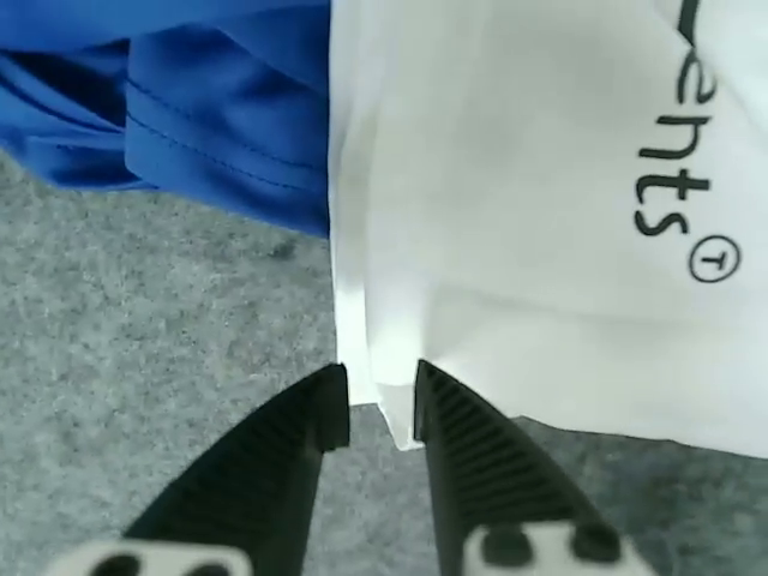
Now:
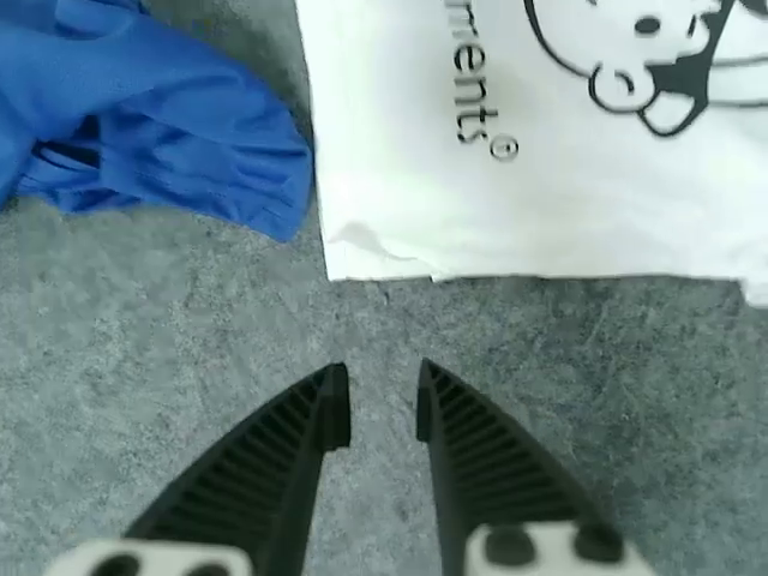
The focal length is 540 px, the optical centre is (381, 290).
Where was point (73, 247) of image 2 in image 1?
[47, 224]
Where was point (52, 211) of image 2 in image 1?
[10, 156]
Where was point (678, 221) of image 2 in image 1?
out of view
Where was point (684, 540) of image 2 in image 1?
out of view
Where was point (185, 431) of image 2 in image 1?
hidden
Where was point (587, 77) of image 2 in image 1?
out of view
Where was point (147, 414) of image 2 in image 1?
[147, 481]
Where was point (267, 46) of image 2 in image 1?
out of view
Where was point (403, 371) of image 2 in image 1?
hidden
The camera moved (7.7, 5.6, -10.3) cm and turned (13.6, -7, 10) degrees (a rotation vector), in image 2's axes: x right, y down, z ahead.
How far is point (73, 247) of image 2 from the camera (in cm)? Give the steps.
Match in image 1: (47, 224)
Lens distortion: small
With the camera's turn undone = (47, 224) rotated by (-13.6, 7, -10) degrees = (134, 403)
Shift in y = 403 - 247 = 156 px
Pixels from centre = 403 - 290 = 113 px
Depth = (focal length * move down - pixels from centre * move ahead) / shift = (540 * 5.6 - 113 * (-10.3)) / 156 = (3024 - (-1163.9)) / 156 = 4187.9 / 156 = 26.8 cm
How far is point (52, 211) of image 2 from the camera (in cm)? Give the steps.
Match in image 1: (10, 156)
Lens distortion: small
With the camera's turn undone = (10, 156) rotated by (-13.6, 7, -10) degrees = (100, 346)
Shift in y = 346 - 211 = 135 px
Pixels from centre = 346 - 290 = 56 px
Depth = (focal length * move down - pixels from centre * move ahead) / shift = (540 * 5.6 - 56 * (-10.3)) / 135 = (3024 - (-576.8)) / 135 = 3600.8 / 135 = 26.7 cm
